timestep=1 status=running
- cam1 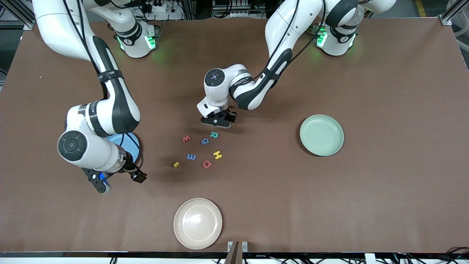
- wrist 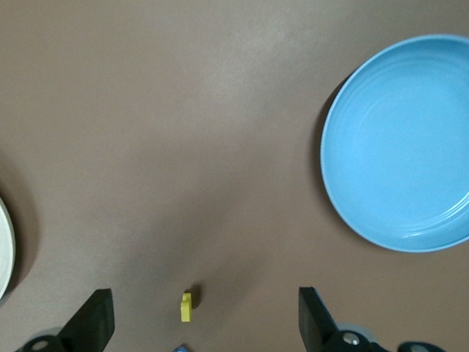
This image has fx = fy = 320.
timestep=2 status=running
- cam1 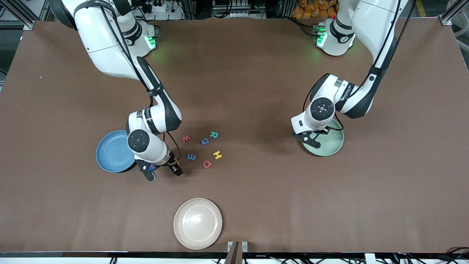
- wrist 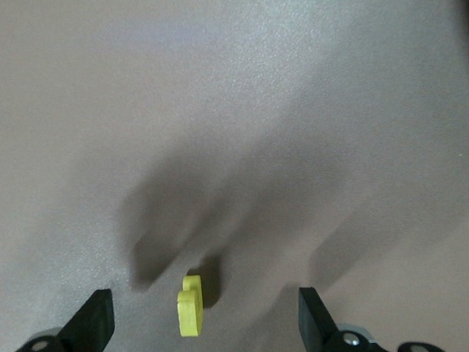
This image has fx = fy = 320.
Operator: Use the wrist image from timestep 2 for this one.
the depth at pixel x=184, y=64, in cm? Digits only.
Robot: 14.5
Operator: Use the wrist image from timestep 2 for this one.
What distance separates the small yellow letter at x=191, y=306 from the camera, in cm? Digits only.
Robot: 14.1
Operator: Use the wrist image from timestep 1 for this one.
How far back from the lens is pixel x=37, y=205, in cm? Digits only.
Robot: 30.8
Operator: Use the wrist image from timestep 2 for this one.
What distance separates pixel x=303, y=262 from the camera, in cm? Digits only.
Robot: 15.9
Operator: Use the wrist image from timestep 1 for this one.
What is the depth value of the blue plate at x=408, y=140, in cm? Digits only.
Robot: 31.0
